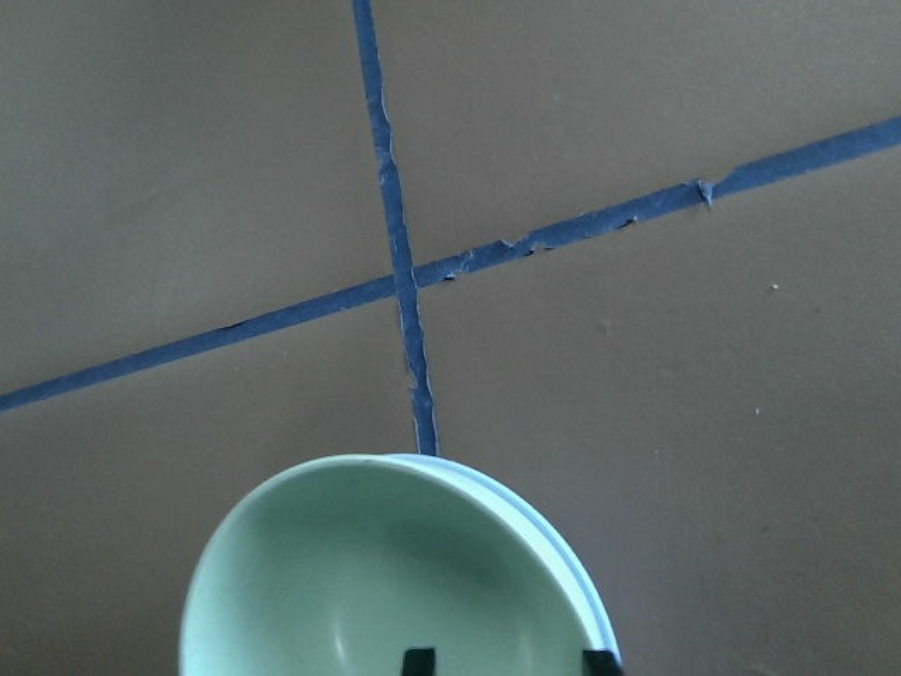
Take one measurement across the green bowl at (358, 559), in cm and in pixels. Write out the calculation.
Actual size ≈ 12.5 cm
Edges: (199, 565), (545, 565)
Size in pixels = 545 - 199 = 346 px
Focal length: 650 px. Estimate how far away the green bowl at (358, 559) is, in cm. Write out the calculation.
Depth = focal length · actual size / size in pixels = 650 · 12.5 / 346 = 23.5 cm
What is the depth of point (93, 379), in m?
0.36
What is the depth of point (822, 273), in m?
0.23
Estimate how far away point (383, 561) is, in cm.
24.7
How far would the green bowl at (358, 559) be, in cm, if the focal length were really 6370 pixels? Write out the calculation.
Depth = focal length · actual size / size in pixels = 6370 · 12.5 / 346 = 230.1 cm
